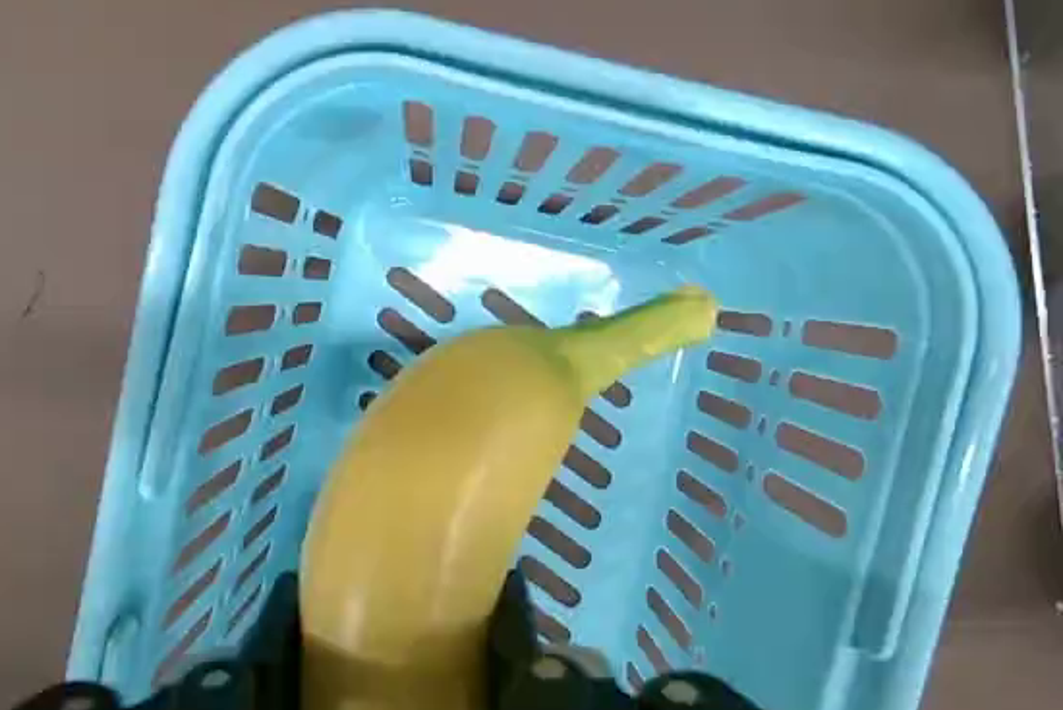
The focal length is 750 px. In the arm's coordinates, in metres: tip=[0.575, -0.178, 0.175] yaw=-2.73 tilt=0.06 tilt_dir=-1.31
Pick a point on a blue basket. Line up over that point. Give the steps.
Blue basket: pixel (563, 57)
Where the gripper would land: (406, 602)
Error right in the image ~ 0.035 m
Error up in the image ~ 0.116 m
Image right, in the arm's axes = (cos(yaw), sin(yaw)) = (cos(-2.73), sin(-2.73)) = (-0.916, -0.400)
Image up, in the arm's axes = (-sin(yaw), cos(yaw)) = (0.400, -0.916)
Move = error right * image right + error up * image up = 0.035 * (-0.916, -0.400) + 0.116 * (0.400, -0.916) = (0.014, -0.120) m
Target = tip + move = (0.575, -0.178) + (0.014, -0.120) = (0.589, -0.298) m
Distance to move = sqrt(0.014**2 + (-0.120)**2) = 0.121 m
Already lined up (within 0.02 m)? 0.121 >= 0.02, so no
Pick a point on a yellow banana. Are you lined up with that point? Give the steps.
Yellow banana: pixel (441, 486)
Where the gripper would land: (406, 602)
Error right in the image ~ 0.007 m
Error up in the image ~ 0.029 m
Image right, in the arm's axes = (cos(yaw), sin(yaw)) = (cos(-2.73), sin(-2.73)) = (-0.916, -0.400)
Image up, in the arm's axes = (-sin(yaw), cos(yaw)) = (0.400, -0.916)
Move = error right * image right + error up * image up = 0.007 * (-0.916, -0.400) + 0.029 * (0.400, -0.916) = (0.005, -0.029) m
Target = tip + move = (0.575, -0.178) + (0.005, -0.029) = (0.580, -0.207) m
Distance to move = sqrt(0.005**2 + (-0.029)**2) = 0.029 m
Lined up (within 0.02 m)? 0.029 >= 0.02, so no
